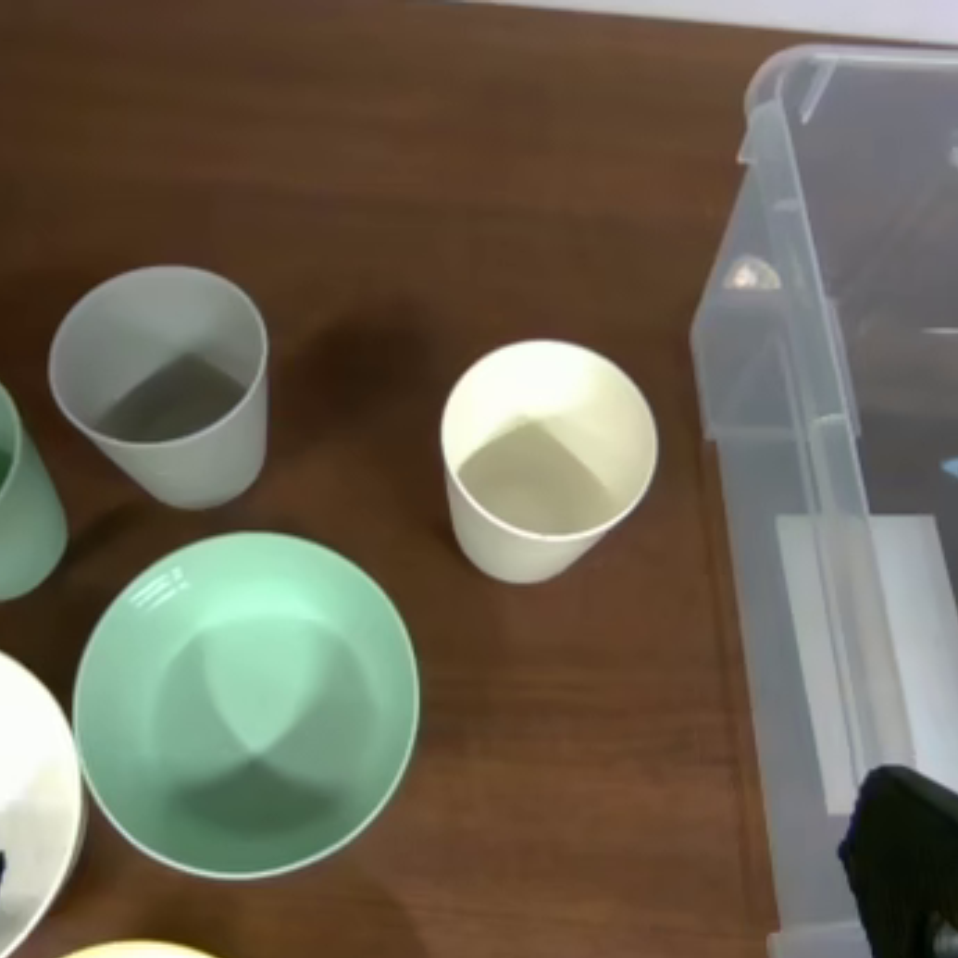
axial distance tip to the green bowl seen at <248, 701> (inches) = 8
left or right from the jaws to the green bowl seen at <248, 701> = left
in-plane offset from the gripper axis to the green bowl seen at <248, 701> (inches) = 3 left, 6 down
